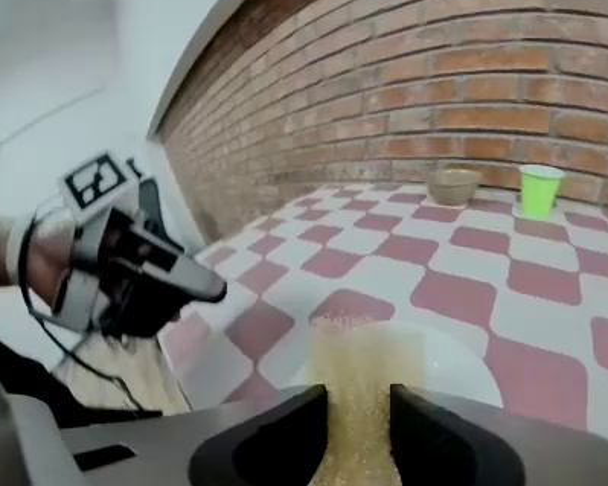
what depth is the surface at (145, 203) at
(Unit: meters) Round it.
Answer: 1.78
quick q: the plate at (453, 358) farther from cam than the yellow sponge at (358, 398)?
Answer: Yes
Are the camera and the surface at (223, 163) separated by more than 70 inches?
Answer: No
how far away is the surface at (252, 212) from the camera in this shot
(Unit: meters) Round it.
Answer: 1.38
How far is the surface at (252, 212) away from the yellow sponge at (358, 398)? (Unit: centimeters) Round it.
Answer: 135
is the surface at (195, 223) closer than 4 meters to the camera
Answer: Yes
